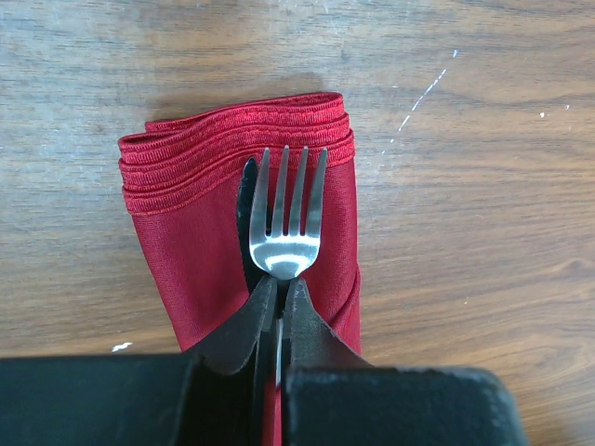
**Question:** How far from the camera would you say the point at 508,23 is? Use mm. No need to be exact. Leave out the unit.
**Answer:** 130

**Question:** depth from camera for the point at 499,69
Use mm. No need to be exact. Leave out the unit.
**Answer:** 138

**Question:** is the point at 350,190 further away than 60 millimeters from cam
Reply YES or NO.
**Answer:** YES

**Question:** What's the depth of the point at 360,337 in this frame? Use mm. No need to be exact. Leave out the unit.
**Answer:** 188

